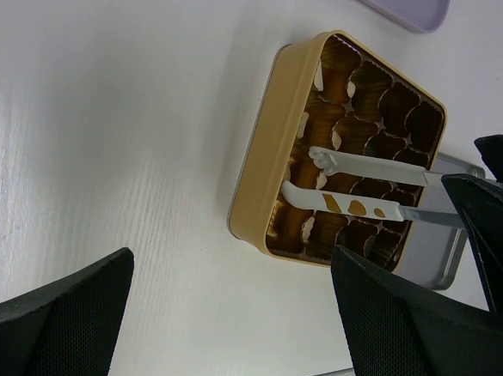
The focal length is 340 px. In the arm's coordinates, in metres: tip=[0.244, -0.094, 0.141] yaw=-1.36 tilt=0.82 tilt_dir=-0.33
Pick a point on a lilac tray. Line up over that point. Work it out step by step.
Lilac tray: pixel (421, 16)
Spot straight below the gripper: (148, 202)
Offset right in the picture ≈ 0.304 m
Offset up in the picture ≈ 0.177 m
Picture right, in the arm's axes = (cos(yaw), sin(yaw)) = (cos(-1.36), sin(-1.36)) = (0.209, -0.978)
Picture up, in the arm's axes = (-sin(yaw), cos(yaw)) = (0.978, 0.209)
Move = offset right * picture right + offset up * picture up = 0.304 * (0.209, -0.978) + 0.177 * (0.978, 0.209) = (0.237, -0.260) m
New position = tip + move = (0.244, -0.094) + (0.237, -0.260) = (0.481, -0.354) m
Distance to move = sqrt(0.237^2 + (-0.260)^2) = 0.352 m
Lined up before moving (within 0.02 m)? 0.352 >= 0.02, so no
